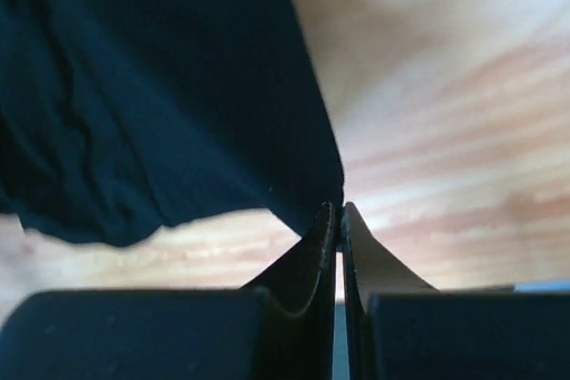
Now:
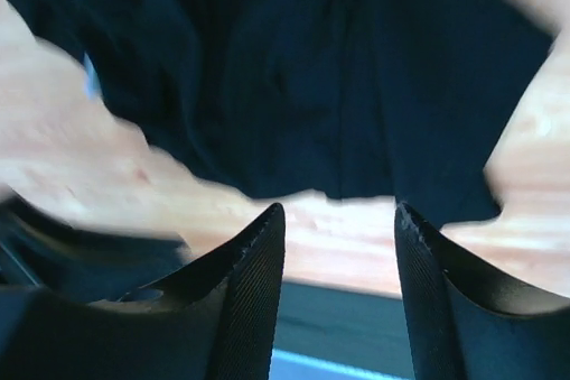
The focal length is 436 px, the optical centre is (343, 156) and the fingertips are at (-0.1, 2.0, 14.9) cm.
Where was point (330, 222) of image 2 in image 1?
[196, 250]
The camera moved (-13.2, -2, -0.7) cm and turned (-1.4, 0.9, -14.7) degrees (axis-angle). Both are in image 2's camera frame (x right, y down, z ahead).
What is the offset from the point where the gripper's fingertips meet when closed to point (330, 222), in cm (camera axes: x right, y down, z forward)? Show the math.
Match in image 1: (196, 250)
Lens distortion: small
With the camera's turn undone = (196, 250) rotated by (1.4, -0.9, 14.7) degrees = (171, 198)
Shift in x = 171 - 330 = -159 px
Pixels from centre = 171 - 343 = -172 px
Depth = (focal length * move right - pixels from centre * move ahead) / shift = (436 * (-13.2) - (-172) * (-0.7)) / (-159) = (-5755.2 - 120.4) / (-159) = -5875.6 / (-159) = 37.0 cm
Right of the camera = (x - centre x) * depth / focal length = (330 - 343) * 37.0 / 436 = -1.1 cm
Down from the camera = (y - centre y) * depth / focal length = (222 - 156) * 37.0 / 436 = 5.6 cm
Offset = (right, down, depth) - fingertips = (-1.1, 5.6, 37.0) - (-0.1, 2.0, 14.9) = (-1.0, 3.6, 22.1) cm
Between the fingers? no
